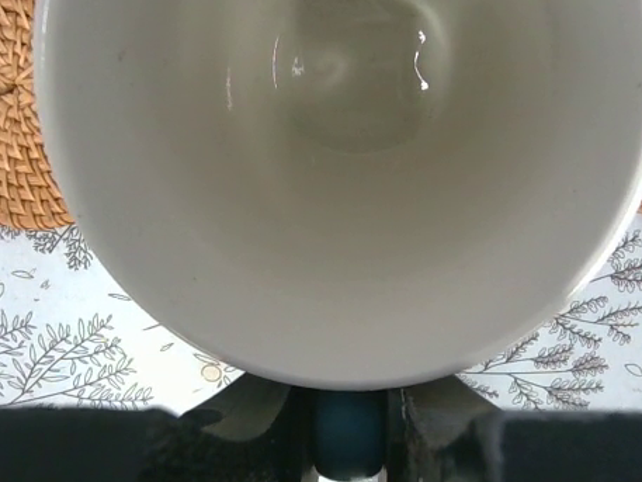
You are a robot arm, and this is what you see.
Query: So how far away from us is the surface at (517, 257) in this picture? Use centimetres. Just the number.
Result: 9.0
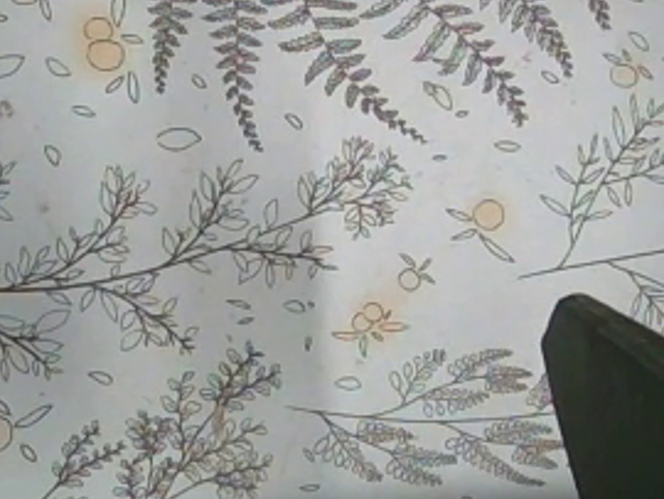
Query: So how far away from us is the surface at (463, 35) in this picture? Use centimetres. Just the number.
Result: 25.1
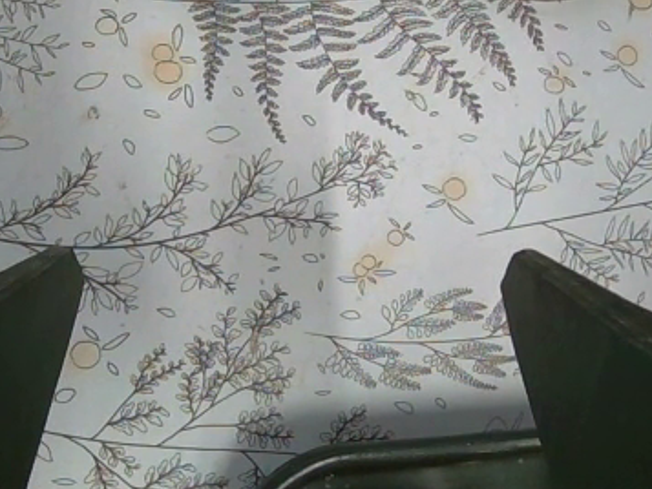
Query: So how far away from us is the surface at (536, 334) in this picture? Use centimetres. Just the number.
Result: 13.7
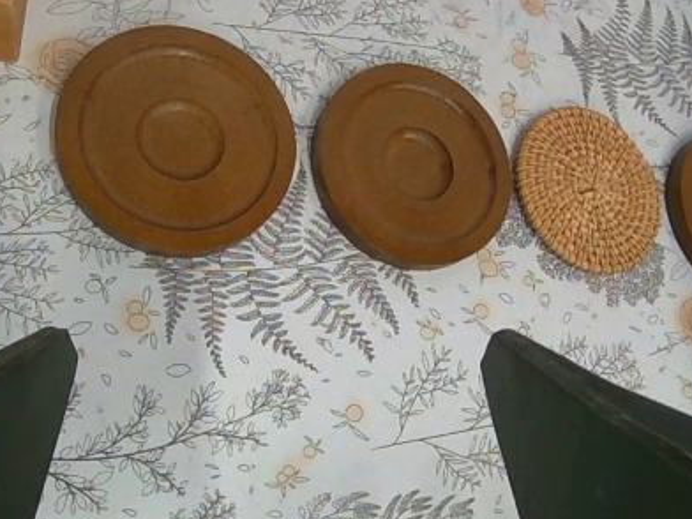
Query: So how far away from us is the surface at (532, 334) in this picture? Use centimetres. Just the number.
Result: 36.5
